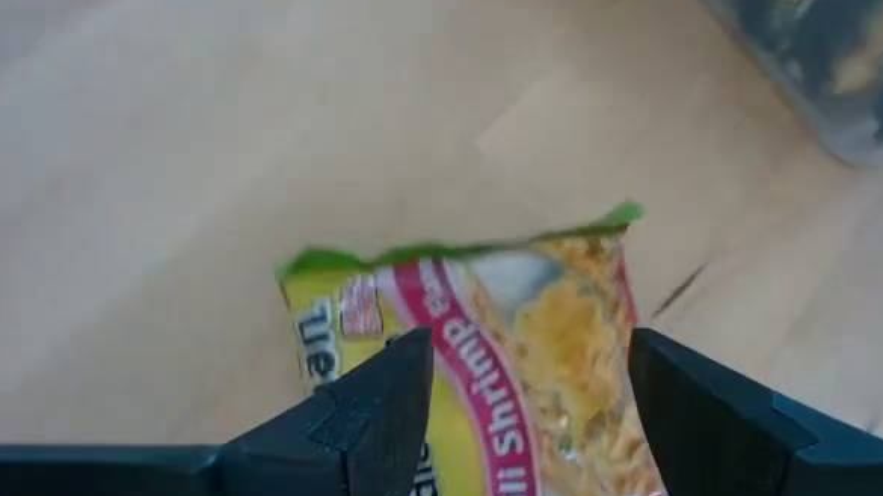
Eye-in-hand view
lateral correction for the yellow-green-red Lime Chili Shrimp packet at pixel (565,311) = 14mm right
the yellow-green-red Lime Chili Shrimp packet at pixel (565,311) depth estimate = 149mm
